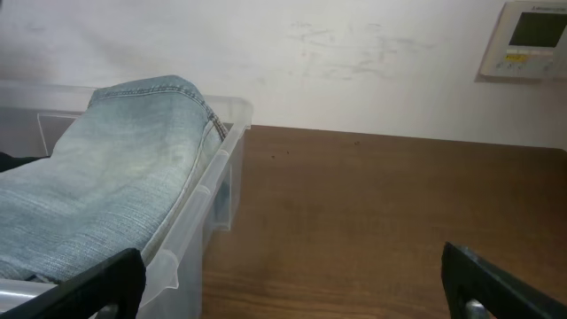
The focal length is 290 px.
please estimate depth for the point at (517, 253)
33.9 cm
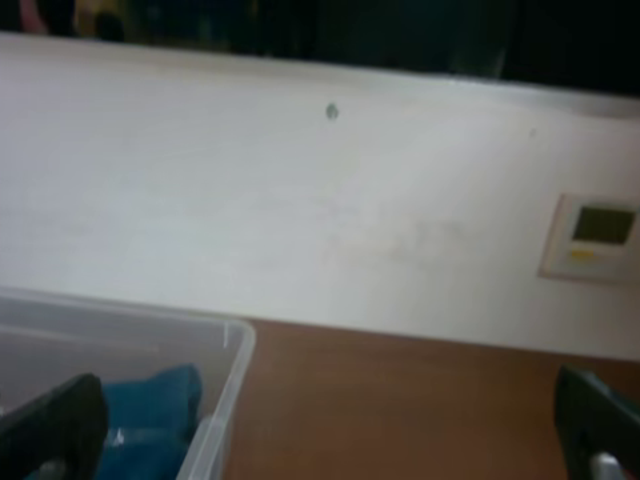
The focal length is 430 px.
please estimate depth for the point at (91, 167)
63.0 cm
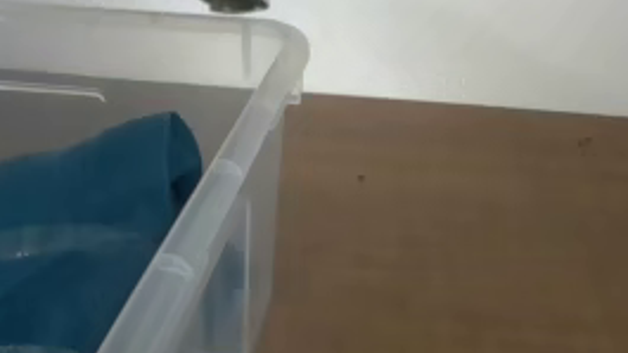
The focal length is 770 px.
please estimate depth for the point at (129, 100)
37.6 cm
